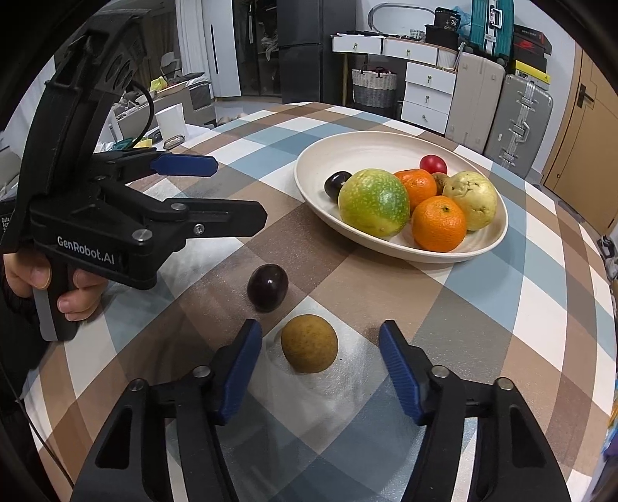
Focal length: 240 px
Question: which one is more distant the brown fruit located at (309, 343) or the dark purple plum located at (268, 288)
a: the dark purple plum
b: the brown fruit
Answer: a: the dark purple plum

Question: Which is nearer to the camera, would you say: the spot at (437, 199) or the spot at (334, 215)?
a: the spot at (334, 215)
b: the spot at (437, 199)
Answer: b: the spot at (437, 199)

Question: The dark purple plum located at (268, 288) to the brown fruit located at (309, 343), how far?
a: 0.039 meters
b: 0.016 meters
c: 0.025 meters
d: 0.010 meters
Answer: a: 0.039 meters

